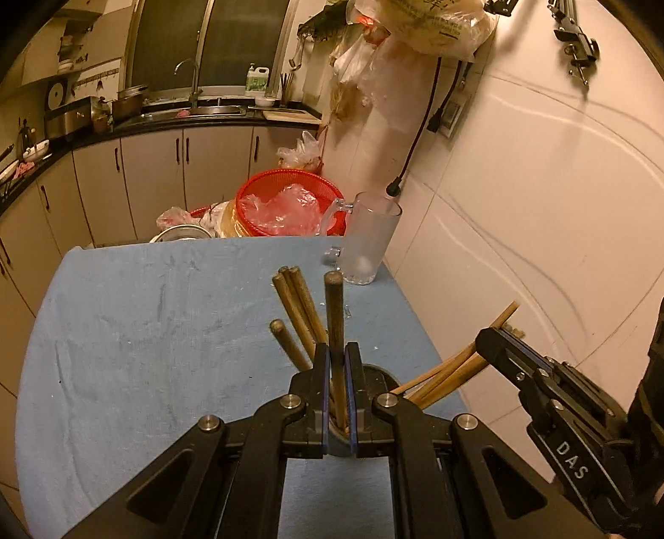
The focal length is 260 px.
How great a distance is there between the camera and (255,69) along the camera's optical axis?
4.250 feet

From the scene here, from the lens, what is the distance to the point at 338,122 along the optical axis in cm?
99.3

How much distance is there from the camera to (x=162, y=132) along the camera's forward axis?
95.4 centimetres

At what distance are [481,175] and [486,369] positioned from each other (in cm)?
35.8

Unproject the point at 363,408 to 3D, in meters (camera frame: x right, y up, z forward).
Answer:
(0.010, -0.043, 0.073)

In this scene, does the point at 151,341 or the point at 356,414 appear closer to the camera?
the point at 356,414

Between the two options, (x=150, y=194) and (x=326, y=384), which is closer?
(x=326, y=384)

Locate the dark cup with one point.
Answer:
(377, 374)

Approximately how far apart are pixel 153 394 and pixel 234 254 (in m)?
0.284

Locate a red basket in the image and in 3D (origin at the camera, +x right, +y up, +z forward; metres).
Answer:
(286, 205), at (-0.120, 0.171, 0.670)

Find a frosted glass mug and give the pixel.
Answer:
(369, 243)

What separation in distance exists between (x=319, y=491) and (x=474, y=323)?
391 millimetres

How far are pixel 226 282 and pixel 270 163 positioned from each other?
107.8 cm

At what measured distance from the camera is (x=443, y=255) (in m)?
0.516

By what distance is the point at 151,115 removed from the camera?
1.086m

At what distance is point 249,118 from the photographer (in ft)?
3.562

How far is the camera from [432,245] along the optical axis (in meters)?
0.549

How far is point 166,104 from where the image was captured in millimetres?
1192

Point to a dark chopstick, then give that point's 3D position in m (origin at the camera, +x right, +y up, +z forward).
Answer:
[335,328], at (0.001, -0.024, 0.104)

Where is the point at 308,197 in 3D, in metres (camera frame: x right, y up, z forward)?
(-0.070, 0.214, 0.752)

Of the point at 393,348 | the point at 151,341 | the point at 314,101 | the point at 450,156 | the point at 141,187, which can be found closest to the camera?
the point at 151,341
